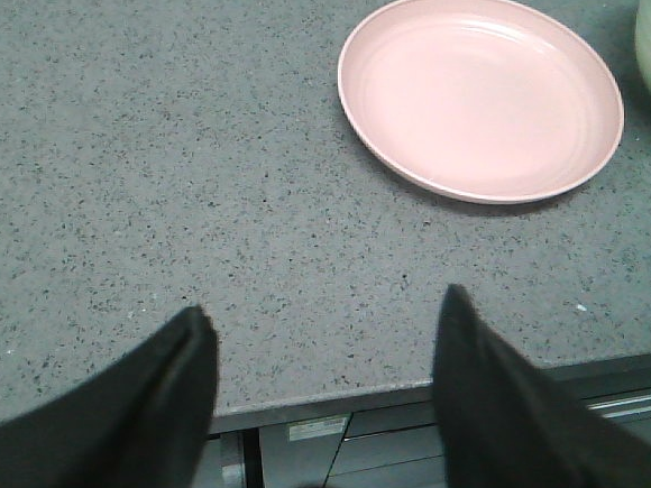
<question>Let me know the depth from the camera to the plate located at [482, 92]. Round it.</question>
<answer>40 centimetres</answer>
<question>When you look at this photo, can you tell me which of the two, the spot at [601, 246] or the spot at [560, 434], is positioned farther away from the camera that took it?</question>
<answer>the spot at [601, 246]</answer>
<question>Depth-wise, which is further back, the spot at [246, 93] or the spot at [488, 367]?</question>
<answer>the spot at [246, 93]</answer>
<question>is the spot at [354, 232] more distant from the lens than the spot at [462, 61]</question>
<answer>nope</answer>
